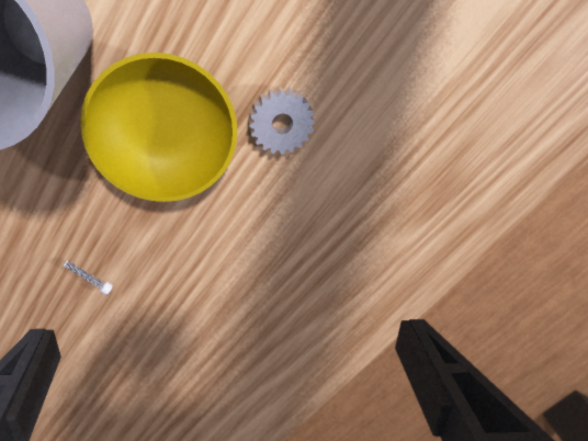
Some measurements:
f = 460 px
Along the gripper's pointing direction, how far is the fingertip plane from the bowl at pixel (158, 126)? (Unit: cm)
about 19.9 centimeters
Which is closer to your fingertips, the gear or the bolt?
the gear
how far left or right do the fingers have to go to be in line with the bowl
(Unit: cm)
left 4.3 centimeters
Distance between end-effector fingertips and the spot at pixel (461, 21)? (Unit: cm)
about 25.9 centimeters
